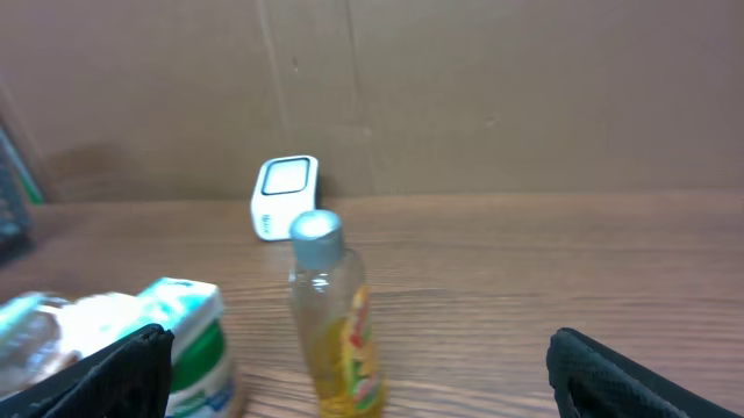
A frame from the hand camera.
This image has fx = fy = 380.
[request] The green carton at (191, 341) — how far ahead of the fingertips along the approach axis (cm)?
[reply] That'd be 11.6 cm.
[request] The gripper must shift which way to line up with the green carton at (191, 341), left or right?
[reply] That's left.
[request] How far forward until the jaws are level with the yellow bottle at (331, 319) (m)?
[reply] That'd be 0.104 m.
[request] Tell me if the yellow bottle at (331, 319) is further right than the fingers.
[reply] no
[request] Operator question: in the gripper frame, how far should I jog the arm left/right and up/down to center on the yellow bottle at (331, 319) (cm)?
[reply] You'd move 2.2 cm left and 8.3 cm down.
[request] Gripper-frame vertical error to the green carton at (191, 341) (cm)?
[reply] Move the gripper 11.4 cm down.
